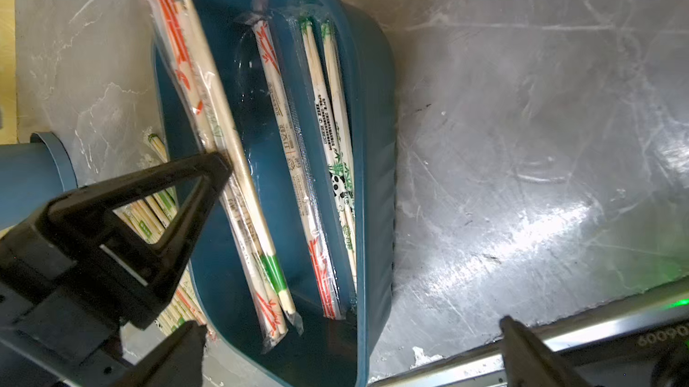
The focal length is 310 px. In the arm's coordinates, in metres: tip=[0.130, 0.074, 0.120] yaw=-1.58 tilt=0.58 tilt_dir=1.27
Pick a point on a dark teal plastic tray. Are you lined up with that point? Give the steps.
Dark teal plastic tray: at (319, 364)
Where the gripper would land: (446, 195)
Gap right in the picture ≈ -0.067 m
Gap up in the picture ≈ -0.125 m
Picture right, in the arm's axes = (cos(yaw), sin(yaw)) = (cos(-1.58), sin(-1.58)) = (-0.009, -1.000)
Picture up, in the arm's axes = (-sin(yaw), cos(yaw)) = (1.000, -0.009)
Move = gap right × picture right + gap up × picture up = -0.067 × (-0.009, -1.000) + (-0.125) × (1.000, -0.009) = (-0.124, 0.068) m
Target = tip + move = (0.130, 0.074) + (-0.124, 0.068) = (0.006, 0.142) m
Length of the move = √((-0.124)² + 0.068²) = 0.141 m
Lined up (within 0.02 m)? 0.141 ≥ 0.02, so no
